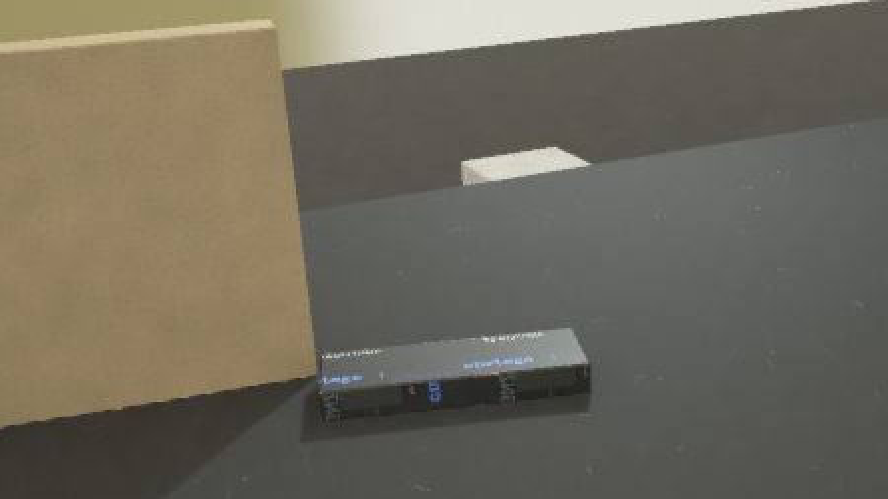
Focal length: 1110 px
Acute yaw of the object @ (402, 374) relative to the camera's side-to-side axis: 5°
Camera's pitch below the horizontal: 19°
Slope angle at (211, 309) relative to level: 90°
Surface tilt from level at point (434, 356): 0°
